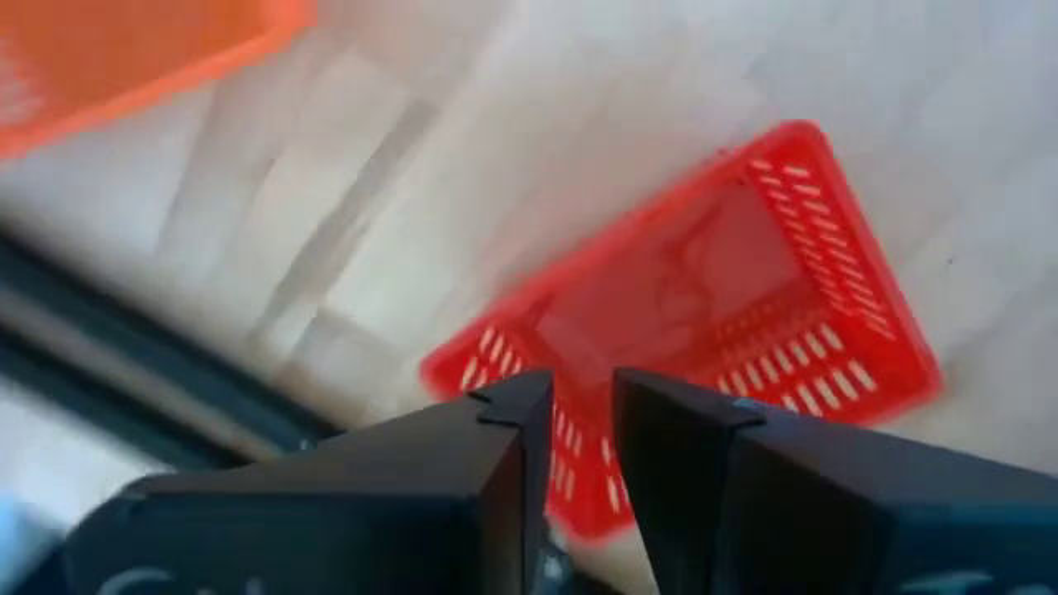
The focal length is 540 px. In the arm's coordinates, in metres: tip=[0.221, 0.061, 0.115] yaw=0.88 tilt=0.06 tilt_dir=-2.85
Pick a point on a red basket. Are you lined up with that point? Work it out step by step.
Red basket: at (729, 291)
Going straight down, the gripper lands at: (571, 255)
Error right in the picture ≈ 0.069 m
Error up in the picture ≈ -0.016 m
Picture right, in the arm's axes = (cos(yaw), sin(yaw)) = (cos(0.88), sin(0.88)) = (0.637, 0.771)
Picture up, in the arm's axes = (-sin(yaw), cos(yaw)) = (-0.771, 0.637)
Move = error right × picture right + error up × picture up = 0.069 × (0.637, 0.771) + (-0.016) × (-0.771, 0.637) = (0.056, 0.043) m
New position = tip + move = (0.221, 0.061) + (0.056, 0.043) = (0.277, 0.104) m
Distance to move = √(0.056² + 0.043²) = 0.071 m
Lined up (within 0.02 m)? 0.071 ≥ 0.02, so no
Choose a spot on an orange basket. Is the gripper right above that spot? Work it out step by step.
Orange basket: at (96, 57)
Going straight down, the gripper lands at: (571, 255)
Error right in the picture ≈ -0.179 m
Error up in the picture ≈ 0.079 m
Picture right, in the arm's axes = (cos(yaw), sin(yaw)) = (cos(0.88), sin(0.88)) = (0.637, 0.771)
Picture up, in the arm's axes = (-sin(yaw), cos(yaw)) = (-0.771, 0.637)
Move = error right × picture right + error up × picture up = -0.179 × (0.637, 0.771) + 0.079 × (-0.771, 0.637) = (-0.175, -0.088) m
New position = tip + move = (0.221, 0.061) + (-0.175, -0.088) = (0.046, -0.027) m
Distance to move = √((-0.175)² + (-0.088)²) = 0.196 m
Lined up (within 0.02 m)? 0.196 ≥ 0.02, so no
